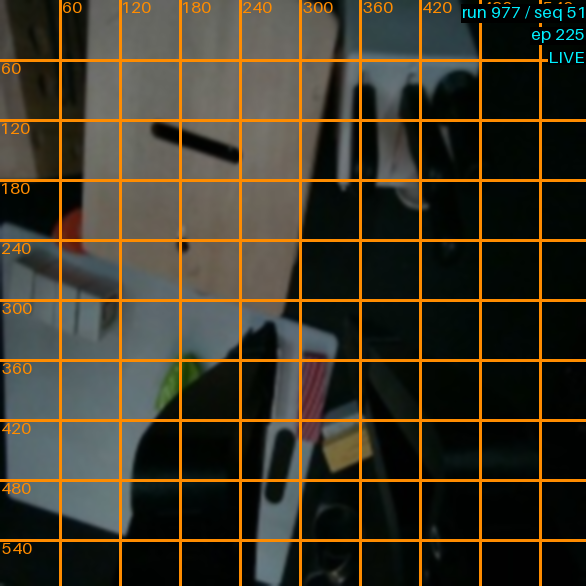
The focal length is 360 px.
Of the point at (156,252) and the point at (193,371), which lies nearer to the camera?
The point at (156,252) sits closer.
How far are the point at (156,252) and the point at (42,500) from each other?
Looks like 34.8 cm.
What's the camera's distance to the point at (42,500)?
The depth is 42.4 cm.
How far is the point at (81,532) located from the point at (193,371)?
roughly 23.9 cm
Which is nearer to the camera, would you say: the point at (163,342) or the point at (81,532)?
It's the point at (163,342).
